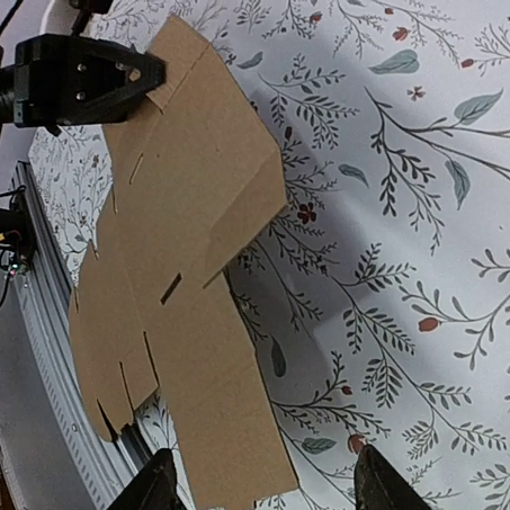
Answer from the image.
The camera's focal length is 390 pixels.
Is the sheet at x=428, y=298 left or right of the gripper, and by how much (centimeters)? right: 9 centimeters
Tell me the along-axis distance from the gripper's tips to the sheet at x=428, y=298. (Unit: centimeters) 10 centimeters
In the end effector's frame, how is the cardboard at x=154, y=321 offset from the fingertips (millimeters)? left: 67 millimeters, down: 41 millimeters and forward: 136 millimeters
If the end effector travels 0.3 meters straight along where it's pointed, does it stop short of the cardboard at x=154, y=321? nope
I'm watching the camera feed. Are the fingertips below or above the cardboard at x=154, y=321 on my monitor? below
